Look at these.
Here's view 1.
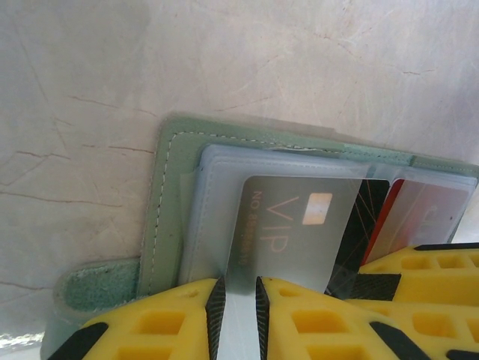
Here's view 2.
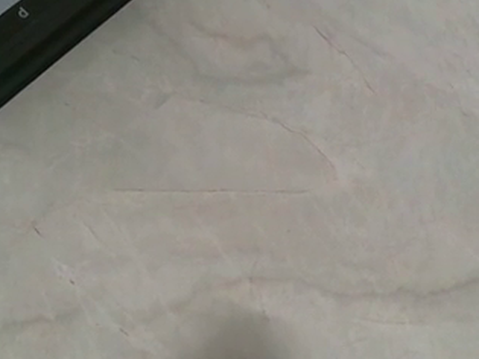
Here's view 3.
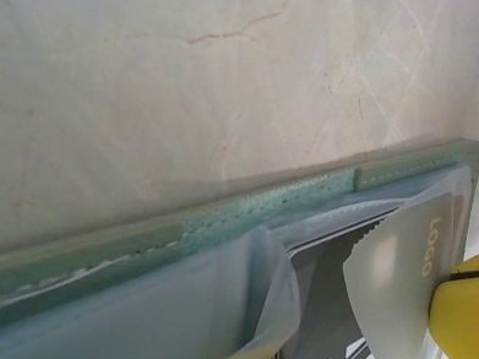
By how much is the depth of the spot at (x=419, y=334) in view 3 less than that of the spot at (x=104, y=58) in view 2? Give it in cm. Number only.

17.5

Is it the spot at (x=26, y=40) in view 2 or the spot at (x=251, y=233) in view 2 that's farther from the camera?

spot at (x=251, y=233) in view 2

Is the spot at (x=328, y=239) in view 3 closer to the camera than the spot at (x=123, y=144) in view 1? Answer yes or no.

No.

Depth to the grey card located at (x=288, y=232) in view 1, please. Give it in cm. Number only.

9.5

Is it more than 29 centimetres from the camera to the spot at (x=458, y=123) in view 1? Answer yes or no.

No.

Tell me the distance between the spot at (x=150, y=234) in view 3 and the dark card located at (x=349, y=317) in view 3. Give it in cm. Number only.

5.3

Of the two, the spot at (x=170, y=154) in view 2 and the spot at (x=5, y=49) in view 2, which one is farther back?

spot at (x=170, y=154) in view 2

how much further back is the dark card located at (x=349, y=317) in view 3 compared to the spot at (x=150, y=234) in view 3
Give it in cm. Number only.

3.2

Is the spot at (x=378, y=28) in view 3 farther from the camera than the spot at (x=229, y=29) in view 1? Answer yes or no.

Yes.

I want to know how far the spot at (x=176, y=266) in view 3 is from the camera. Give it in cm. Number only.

7.1

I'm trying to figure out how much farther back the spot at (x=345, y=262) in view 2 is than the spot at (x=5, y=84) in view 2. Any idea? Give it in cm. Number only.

4.3

